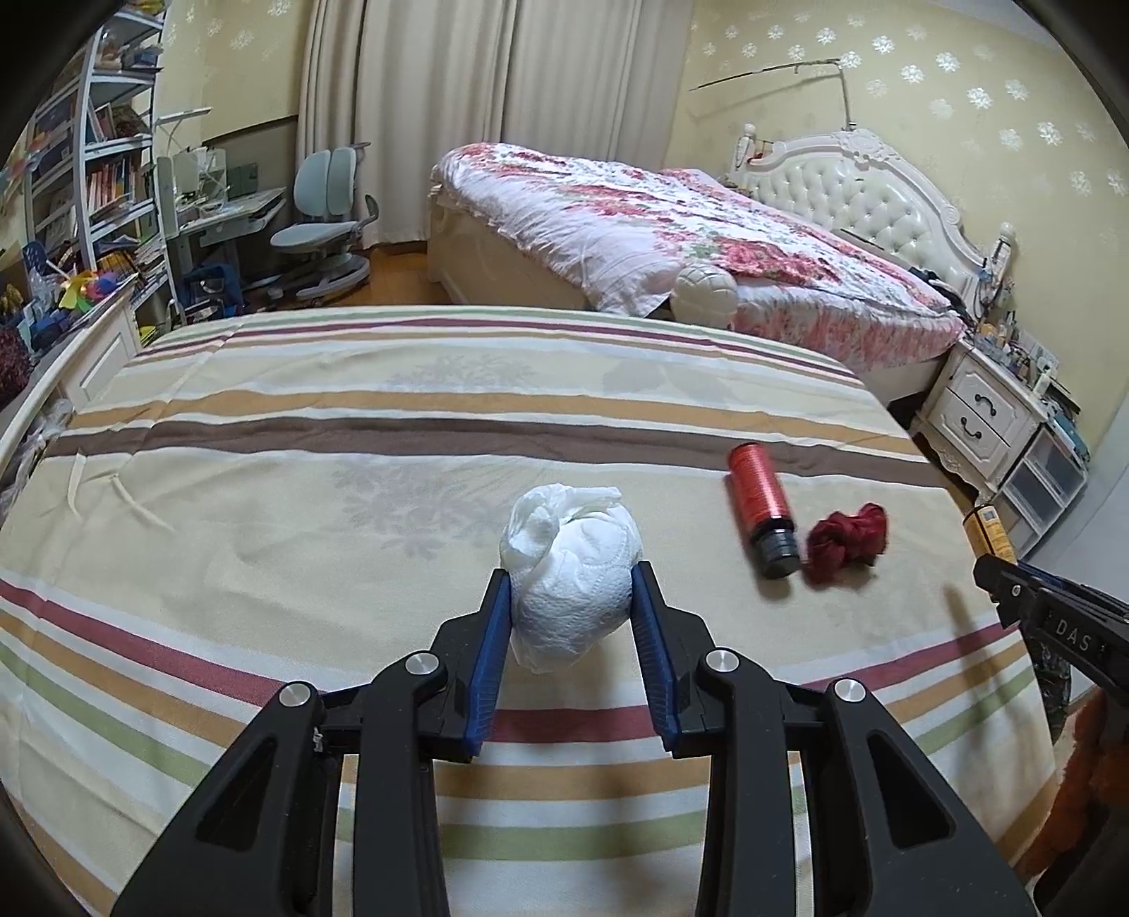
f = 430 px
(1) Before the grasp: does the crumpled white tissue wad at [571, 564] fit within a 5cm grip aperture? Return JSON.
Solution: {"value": true}
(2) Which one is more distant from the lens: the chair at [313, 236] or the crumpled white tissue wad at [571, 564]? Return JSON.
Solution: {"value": "chair"}
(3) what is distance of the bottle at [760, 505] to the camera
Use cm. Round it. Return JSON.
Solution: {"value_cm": 18}
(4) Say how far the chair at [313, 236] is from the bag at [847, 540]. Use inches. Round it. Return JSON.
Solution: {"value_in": 87}
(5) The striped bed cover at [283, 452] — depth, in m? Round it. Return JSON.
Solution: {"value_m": 0.19}
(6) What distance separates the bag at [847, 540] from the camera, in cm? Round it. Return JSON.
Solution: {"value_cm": 17}
